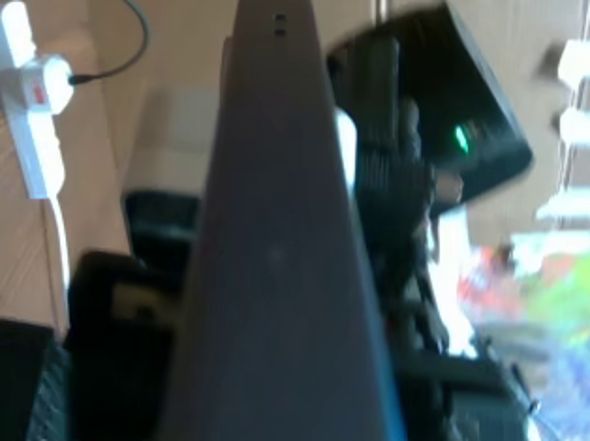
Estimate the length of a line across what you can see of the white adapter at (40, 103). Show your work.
Physical span ≈ 19.8 cm
Edge pixels: (12, 3), (63, 180)
Apparent span = √((63 - 12)² + (180 - 3)²) = 184 px
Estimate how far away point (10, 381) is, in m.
0.136
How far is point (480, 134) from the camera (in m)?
0.200
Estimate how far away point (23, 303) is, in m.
0.621
